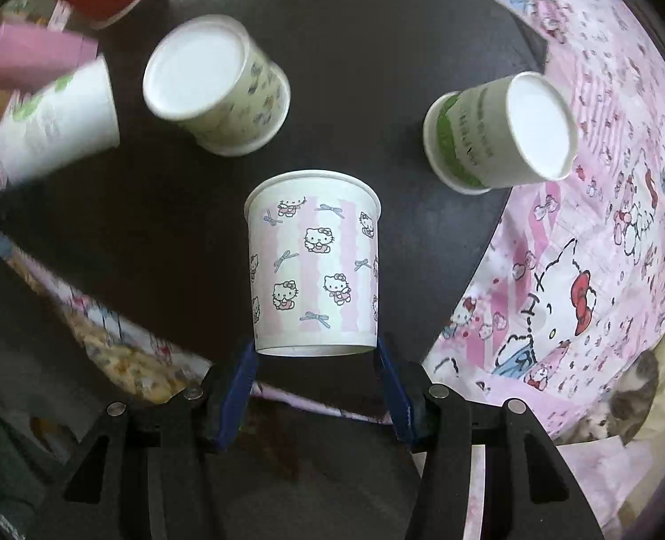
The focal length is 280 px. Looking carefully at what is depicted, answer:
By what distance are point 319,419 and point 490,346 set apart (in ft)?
0.52

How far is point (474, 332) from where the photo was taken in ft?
0.64

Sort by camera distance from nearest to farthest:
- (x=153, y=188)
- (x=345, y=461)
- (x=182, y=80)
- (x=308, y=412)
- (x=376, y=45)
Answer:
(x=182, y=80)
(x=376, y=45)
(x=153, y=188)
(x=345, y=461)
(x=308, y=412)

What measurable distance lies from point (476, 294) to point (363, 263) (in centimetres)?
13.4

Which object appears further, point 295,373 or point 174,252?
point 295,373

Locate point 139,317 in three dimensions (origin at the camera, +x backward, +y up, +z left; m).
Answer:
(-0.198, -0.043, 0.170)

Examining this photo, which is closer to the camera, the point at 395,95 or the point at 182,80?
the point at 182,80

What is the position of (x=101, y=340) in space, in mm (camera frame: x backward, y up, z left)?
(-273, -100, 321)

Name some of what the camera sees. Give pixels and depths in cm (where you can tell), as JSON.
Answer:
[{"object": "Hello Kitty cloth", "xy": [594, 263]}, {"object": "Hello Kitty paper cup", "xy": [315, 263], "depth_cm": 9.9}, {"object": "table", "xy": [371, 63], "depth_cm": 14.4}]

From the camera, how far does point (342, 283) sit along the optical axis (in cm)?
10.0

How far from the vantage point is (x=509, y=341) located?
0.600 feet

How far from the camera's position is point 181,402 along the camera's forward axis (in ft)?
0.22

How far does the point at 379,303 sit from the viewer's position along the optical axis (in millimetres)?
196

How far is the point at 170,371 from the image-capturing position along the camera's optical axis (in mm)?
305

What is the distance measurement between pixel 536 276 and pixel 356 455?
0.21m

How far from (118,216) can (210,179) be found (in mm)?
93

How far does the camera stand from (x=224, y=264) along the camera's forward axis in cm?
18.5

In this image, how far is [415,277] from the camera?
0.19 m
